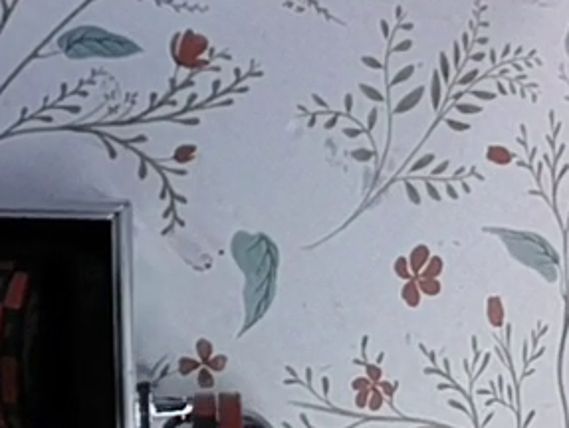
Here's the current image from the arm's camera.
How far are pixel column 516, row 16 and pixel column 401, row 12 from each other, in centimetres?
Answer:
Approximately 4 cm
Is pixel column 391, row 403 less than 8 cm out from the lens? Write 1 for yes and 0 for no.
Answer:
0
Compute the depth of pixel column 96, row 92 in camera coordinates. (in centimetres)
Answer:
Approximately 18 cm
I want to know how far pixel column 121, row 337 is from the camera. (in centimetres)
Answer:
Approximately 14 cm
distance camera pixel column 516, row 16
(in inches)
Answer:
Approximately 9 in
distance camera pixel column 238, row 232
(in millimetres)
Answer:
Approximately 185 mm
